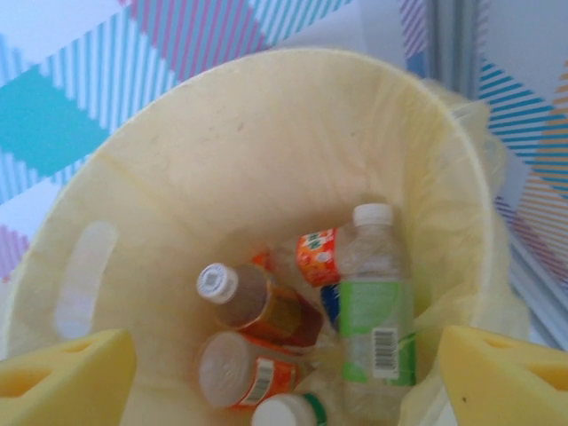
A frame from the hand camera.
the white label at <385, 337> left/right from fingers:
Right by 7.5 centimetres
claw alignment to the white-labelled bottle at <243, 370>:
Left by 3.1 centimetres and down by 16.1 centimetres
approach-axis distance from the gripper tips to the white-labelled bottle at <243, 370>:
12.5 centimetres
